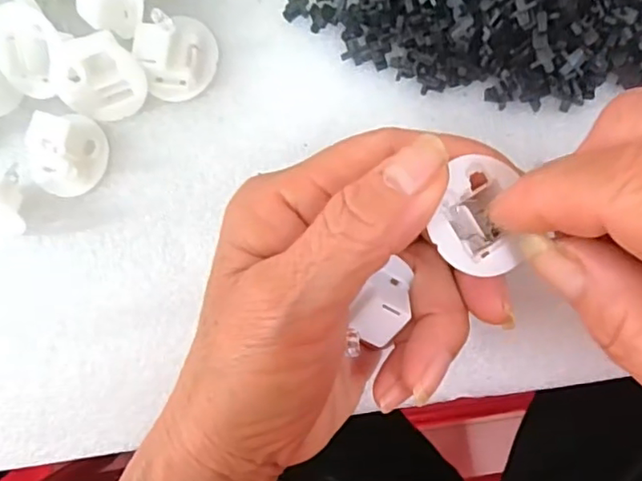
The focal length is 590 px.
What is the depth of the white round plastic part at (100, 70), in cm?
22.5
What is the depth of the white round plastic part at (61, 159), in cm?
22.6
